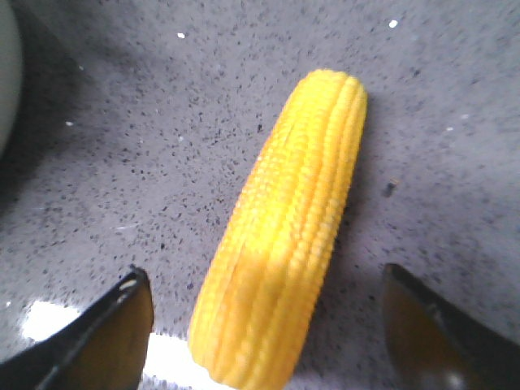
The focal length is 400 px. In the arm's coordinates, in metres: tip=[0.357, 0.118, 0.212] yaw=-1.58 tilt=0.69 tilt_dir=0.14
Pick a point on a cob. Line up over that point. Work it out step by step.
Cob: at (284, 236)
Where the gripper would land: (280, 301)
Offset right in the picture ≈ 0.004 m
Offset up in the picture ≈ 0.026 m
Picture right, in the arm's axes = (cos(yaw), sin(yaw)) = (cos(-1.58), sin(-1.58)) = (-0.009, -1.000)
Picture up, in the arm's axes = (-sin(yaw), cos(yaw)) = (1.000, -0.009)
Move = offset right * picture right + offset up * picture up = 0.004 * (-0.009, -1.000) + 0.026 * (1.000, -0.009) = (0.026, -0.004) m
Goal = tip + move = (0.357, 0.118) + (0.026, -0.004) = (0.383, 0.114) m
Distance to move = sqrt(0.026^2 + (-0.004)^2) = 0.026 m
Lined up already (within 0.02 m)? 0.026 >= 0.02, so no
